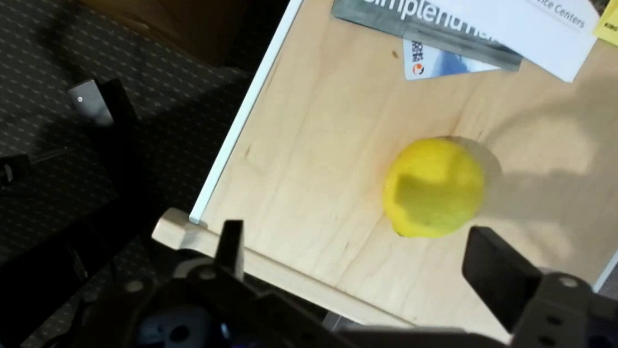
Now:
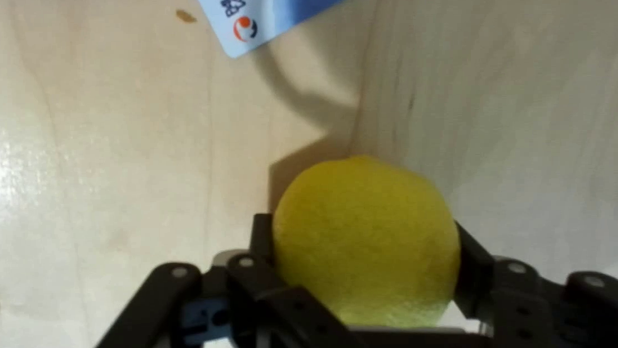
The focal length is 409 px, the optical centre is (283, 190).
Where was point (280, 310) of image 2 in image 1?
on the gripper
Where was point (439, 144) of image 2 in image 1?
[489, 160]
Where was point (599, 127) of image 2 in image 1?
[577, 185]
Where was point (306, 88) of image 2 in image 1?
[433, 106]
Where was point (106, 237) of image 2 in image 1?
[312, 141]
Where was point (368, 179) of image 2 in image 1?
[455, 150]
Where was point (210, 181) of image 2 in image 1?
[371, 133]
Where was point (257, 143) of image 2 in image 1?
[401, 123]
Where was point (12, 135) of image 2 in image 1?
[299, 77]
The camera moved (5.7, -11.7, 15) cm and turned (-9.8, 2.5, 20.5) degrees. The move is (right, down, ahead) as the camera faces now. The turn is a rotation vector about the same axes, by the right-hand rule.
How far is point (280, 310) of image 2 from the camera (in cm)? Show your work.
Match in image 1: it moves with the camera, so can't triangulate
Depth by eye ≈ 9.2 cm
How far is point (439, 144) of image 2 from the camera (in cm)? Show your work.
Match in image 1: (489, 160)
Lens distortion: small
Without the rotation = (489, 160) rotated by (9.8, -2.5, -20.5) degrees = (439, 21)
Parallax in y = 21 − 144 = -123 px
Pixels from centre = 21 − 190 = -169 px
Depth = (focal length × move down − pixels from centre × move ahead) ÷ parallax = (409 × (-11.7) − (-169) × 15) ÷ (-123) = (-4785.3 − (-2535)) ÷ (-123) = -2250.3 ÷ (-123) = 18.3 cm
